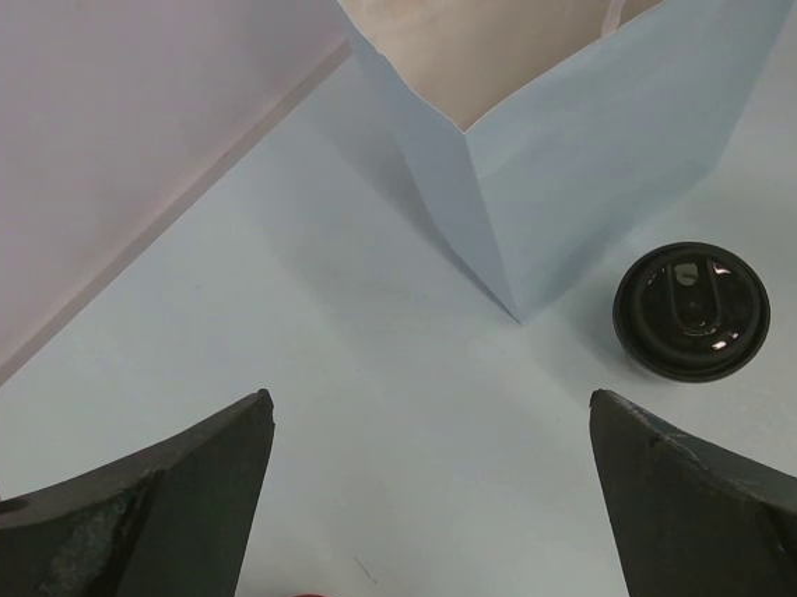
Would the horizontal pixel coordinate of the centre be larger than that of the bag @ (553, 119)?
no

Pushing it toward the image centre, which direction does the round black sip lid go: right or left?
left

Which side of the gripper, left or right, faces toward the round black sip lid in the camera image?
right

